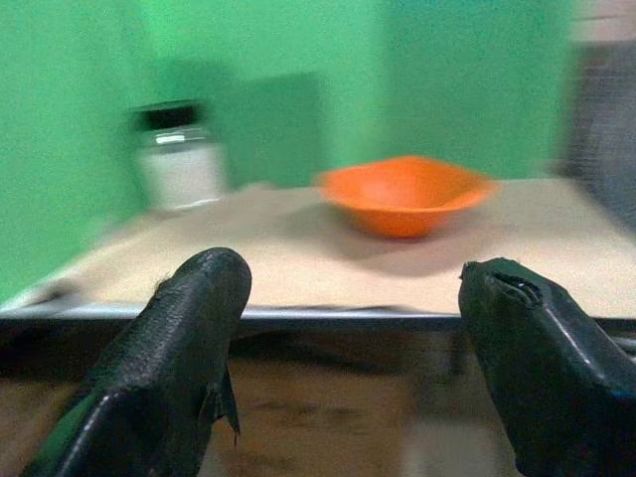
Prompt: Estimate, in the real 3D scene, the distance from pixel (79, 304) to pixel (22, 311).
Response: 6.0 cm

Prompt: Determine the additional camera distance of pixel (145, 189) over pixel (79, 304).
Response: 20.3 cm

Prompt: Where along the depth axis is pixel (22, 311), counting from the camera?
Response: 41.8 cm

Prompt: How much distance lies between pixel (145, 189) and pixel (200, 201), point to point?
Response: 9.2 cm

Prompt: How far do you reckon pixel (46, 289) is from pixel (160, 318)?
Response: 47.5 cm

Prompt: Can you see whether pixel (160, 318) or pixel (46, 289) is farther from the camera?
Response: pixel (46, 289)

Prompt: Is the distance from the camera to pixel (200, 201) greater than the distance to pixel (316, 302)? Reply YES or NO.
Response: YES

